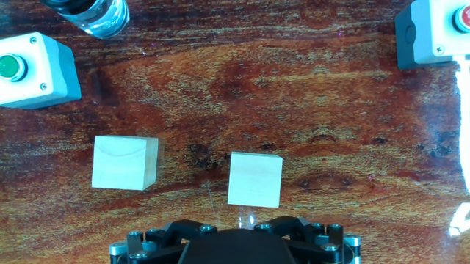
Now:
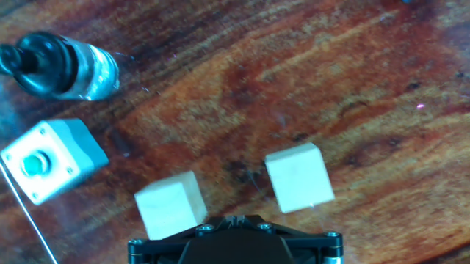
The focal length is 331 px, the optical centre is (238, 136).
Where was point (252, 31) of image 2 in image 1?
[264, 38]
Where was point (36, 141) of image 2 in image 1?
[23, 47]
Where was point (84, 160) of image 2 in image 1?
[61, 84]
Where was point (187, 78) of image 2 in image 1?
[189, 54]
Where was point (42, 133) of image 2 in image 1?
[32, 42]
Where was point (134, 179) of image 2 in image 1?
[97, 124]
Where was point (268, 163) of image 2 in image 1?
[233, 155]
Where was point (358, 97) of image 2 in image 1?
[331, 132]
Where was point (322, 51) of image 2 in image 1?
[316, 81]
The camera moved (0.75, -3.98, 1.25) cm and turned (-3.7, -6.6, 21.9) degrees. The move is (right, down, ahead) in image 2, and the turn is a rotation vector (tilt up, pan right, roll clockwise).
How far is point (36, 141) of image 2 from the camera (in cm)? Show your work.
In image 1: (23, 47)
Lens distortion: small
Corrected for the turn = (23, 47) rotated by (3.7, 6.6, -21.9) degrees = (51, 107)
Parallax in y = 107 − 141 = -34 px
Pixels from centre = 107 − 136 = -29 px
Depth = (focal length × move down − pixels from centre × move ahead) ÷ parallax = (331 × (-3.98) − (-29) × 1.25) ÷ (-34) = (-1317.38 − (-36.25)) ÷ (-34) = -1281.13 ÷ (-34) = 37.7 cm
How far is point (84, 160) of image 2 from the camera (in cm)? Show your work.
In image 1: (61, 84)
Lens distortion: small
Corrected for the turn = (61, 84) rotated by (3.7, 6.6, -21.9) degrees = (96, 126)
Parallax in y = 126 − 160 = -34 px
Pixels from centre = 126 − 136 = -10 px
Depth = (focal length × move down − pixels from centre × move ahead) ÷ parallax = (331 × (-3.98) − (-10) × 1.25) ÷ (-34) = (-1317.38 − (-12.5)) ÷ (-34) = -1304.88 ÷ (-34) = 38.4 cm
